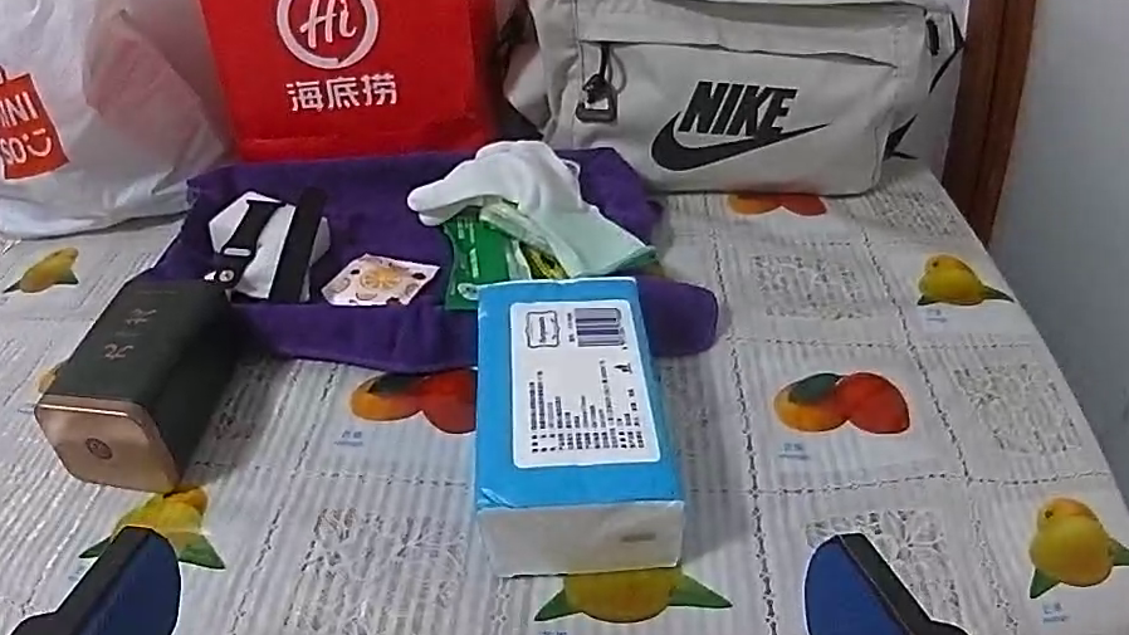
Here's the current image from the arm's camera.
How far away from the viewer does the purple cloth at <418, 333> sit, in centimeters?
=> 45 cm
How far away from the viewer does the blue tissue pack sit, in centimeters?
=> 32 cm
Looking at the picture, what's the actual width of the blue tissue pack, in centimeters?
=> 8 cm
